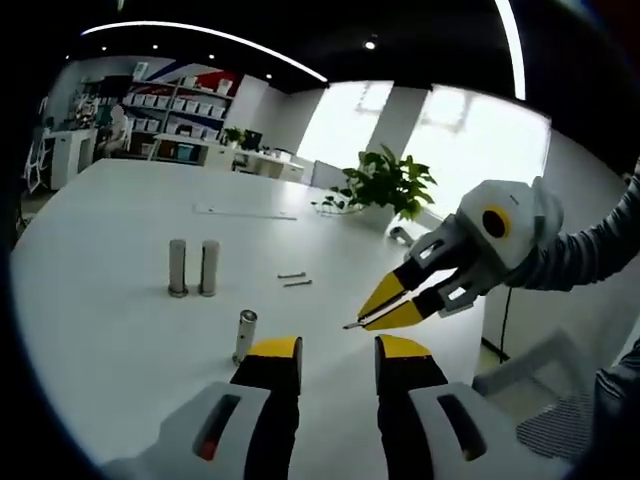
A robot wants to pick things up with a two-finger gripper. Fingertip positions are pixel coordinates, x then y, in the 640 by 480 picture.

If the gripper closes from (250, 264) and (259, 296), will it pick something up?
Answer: No

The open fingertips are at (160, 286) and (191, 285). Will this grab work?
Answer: No

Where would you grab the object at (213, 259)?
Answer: [[191, 263], [225, 269]]

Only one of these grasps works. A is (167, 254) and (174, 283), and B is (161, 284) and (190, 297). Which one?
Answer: A

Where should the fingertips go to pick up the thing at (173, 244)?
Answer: [[167, 258], [190, 274]]

